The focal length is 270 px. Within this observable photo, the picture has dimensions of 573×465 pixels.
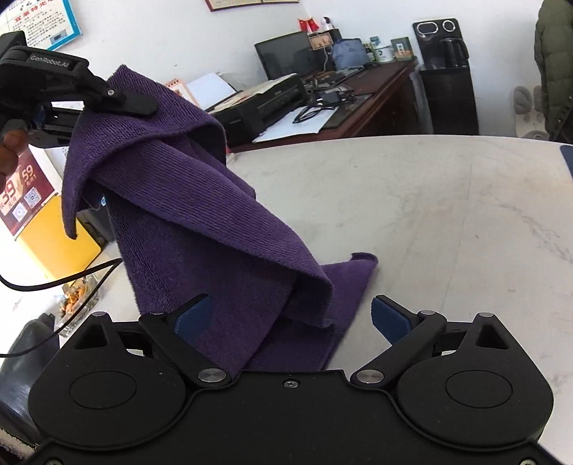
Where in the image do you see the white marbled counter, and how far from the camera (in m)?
[448, 222], 0.242 m

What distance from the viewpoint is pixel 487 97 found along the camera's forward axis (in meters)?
1.168

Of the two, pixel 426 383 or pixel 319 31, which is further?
pixel 319 31

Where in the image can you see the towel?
(201, 222)

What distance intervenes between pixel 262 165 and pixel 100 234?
0.565 m

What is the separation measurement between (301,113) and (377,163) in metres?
0.551

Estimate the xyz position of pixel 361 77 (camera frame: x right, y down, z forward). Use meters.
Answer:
(0.343, -0.773, 1.101)

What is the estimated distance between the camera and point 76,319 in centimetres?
39.5

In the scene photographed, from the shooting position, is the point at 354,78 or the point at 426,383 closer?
the point at 426,383

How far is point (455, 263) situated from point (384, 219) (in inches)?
3.98

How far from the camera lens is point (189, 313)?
10.0cm

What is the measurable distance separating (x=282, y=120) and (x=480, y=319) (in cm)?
91.5

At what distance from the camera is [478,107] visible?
4.112 ft

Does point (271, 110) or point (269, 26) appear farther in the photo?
point (269, 26)

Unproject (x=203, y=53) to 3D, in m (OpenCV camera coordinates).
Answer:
(-0.422, -0.886, 1.028)

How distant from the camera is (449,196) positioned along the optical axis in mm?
267

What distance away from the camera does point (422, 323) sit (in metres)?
0.080

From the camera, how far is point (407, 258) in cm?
23.5

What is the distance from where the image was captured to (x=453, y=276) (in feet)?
0.648
